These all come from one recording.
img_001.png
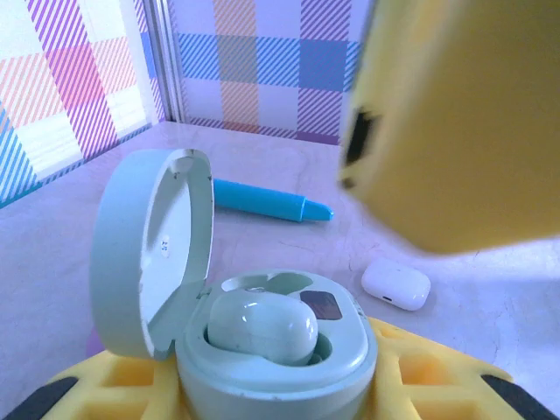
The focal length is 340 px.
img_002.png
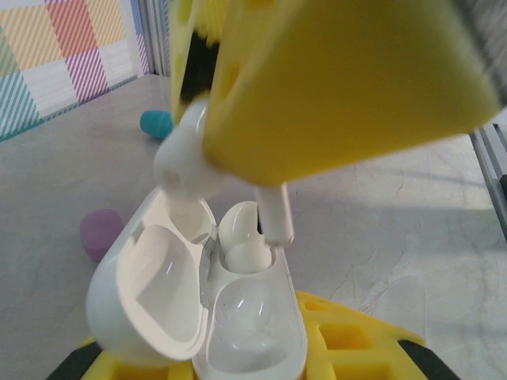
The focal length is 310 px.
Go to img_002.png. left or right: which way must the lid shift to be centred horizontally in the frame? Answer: right
